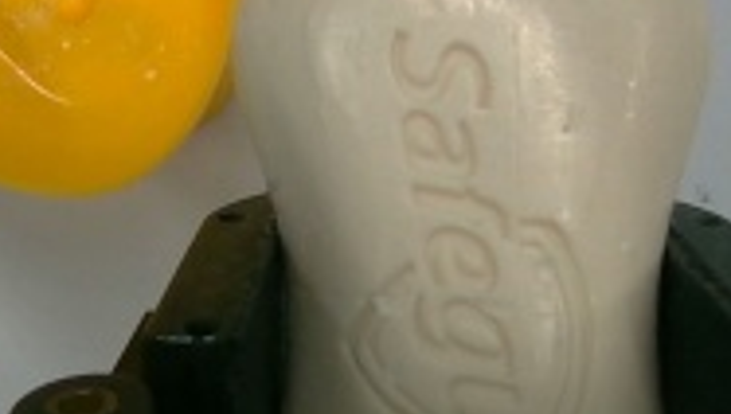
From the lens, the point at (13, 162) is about 14.4 cm away.
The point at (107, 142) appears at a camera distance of 15.3 cm.
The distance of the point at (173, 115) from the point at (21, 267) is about 5.7 cm.
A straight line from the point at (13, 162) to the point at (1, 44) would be 3.2 cm long.
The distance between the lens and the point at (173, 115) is 15.3 cm.
